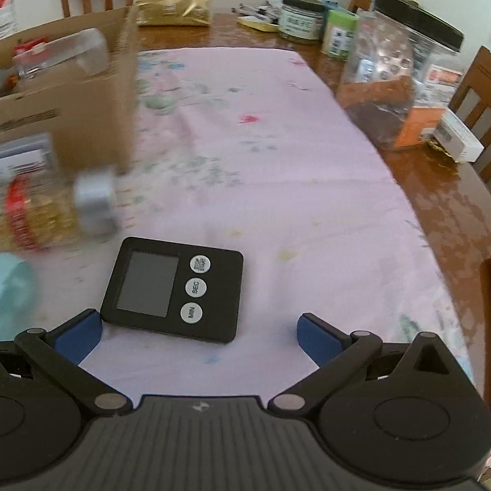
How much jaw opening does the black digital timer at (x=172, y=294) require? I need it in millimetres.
roughly 68mm
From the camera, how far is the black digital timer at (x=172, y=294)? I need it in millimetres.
Depth: 150mm.
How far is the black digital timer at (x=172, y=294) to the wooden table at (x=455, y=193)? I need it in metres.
0.283m
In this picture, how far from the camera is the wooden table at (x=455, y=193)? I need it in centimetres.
Its depth is about 21.7cm.
